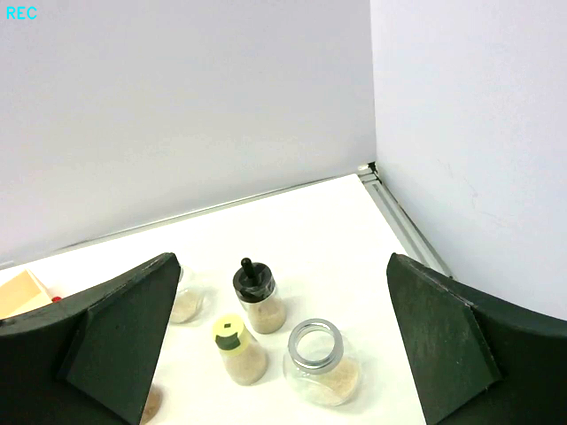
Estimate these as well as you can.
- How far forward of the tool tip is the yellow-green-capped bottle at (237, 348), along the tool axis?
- About 86 mm
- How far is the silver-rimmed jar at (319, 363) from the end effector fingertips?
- About 319 mm
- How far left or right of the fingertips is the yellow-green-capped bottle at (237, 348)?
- 58 mm to the left
